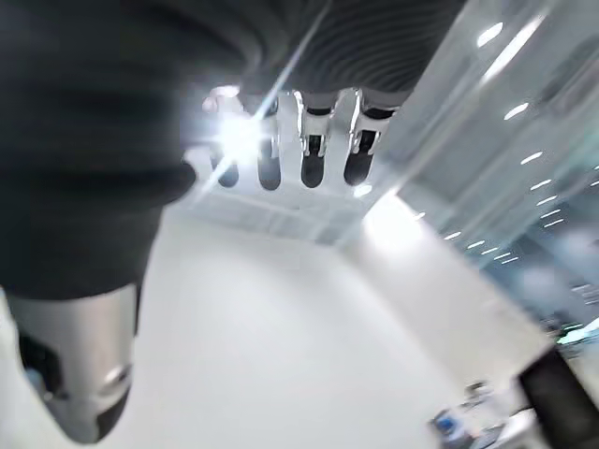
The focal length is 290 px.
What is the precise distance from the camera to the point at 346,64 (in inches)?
3.41

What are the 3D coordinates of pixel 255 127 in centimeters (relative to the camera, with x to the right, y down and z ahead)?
(-1.5, -5.6, 15.0)

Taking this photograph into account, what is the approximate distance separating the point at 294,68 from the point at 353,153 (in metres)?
0.085

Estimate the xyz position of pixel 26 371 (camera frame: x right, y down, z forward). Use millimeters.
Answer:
(-55, 28, 62)

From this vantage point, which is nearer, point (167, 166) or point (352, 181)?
point (167, 166)

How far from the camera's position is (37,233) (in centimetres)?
5.2

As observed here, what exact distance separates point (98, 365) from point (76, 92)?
2.16 inches

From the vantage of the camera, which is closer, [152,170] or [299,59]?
[152,170]

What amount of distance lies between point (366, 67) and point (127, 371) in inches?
4.19

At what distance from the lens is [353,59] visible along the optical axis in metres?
0.085

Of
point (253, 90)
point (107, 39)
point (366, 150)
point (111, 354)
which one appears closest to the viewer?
point (107, 39)

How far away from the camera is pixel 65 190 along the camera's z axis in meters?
0.050

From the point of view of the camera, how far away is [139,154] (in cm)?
5.4

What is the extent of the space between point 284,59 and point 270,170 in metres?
0.105

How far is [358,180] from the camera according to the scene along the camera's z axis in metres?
0.176

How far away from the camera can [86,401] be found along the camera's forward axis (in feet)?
0.219

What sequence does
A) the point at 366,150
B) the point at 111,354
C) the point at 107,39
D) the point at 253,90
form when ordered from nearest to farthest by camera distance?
the point at 107,39
the point at 111,354
the point at 253,90
the point at 366,150

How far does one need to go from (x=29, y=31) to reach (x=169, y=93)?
0.020m

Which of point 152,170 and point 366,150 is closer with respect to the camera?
point 152,170

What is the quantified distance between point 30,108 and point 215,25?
32mm

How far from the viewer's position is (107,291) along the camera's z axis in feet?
0.199

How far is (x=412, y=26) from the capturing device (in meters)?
0.079

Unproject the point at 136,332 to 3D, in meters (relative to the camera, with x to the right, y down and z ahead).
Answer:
(-0.037, 0.023, 0.073)
